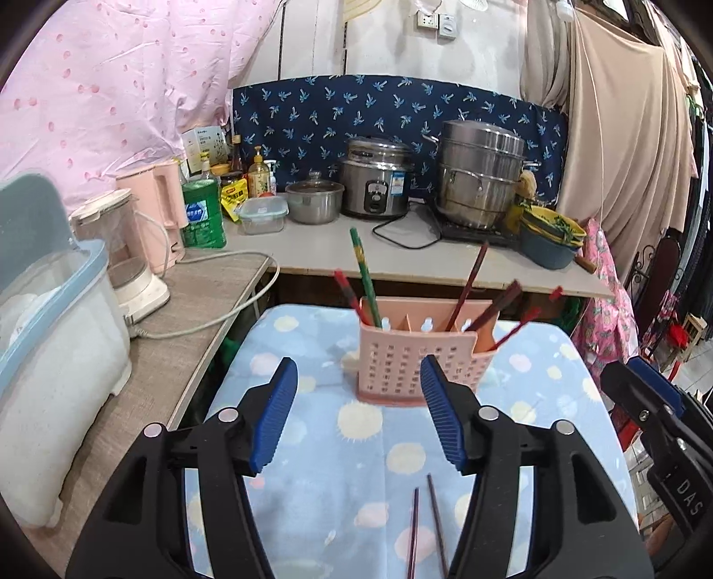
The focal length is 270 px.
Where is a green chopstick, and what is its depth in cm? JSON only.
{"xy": [370, 290], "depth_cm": 32.2}
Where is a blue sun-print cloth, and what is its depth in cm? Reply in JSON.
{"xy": [330, 503], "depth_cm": 24.6}
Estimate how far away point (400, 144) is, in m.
0.80
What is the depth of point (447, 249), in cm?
74.4
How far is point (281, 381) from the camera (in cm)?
9.6
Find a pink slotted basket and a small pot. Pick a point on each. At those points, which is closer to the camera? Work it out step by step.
Pink slotted basket: pixel (392, 354), depth ≈ 31.8 cm
Small pot: pixel (313, 200), depth ≈ 78.3 cm
Depths: 31.8 < 78.3
Closer: pink slotted basket
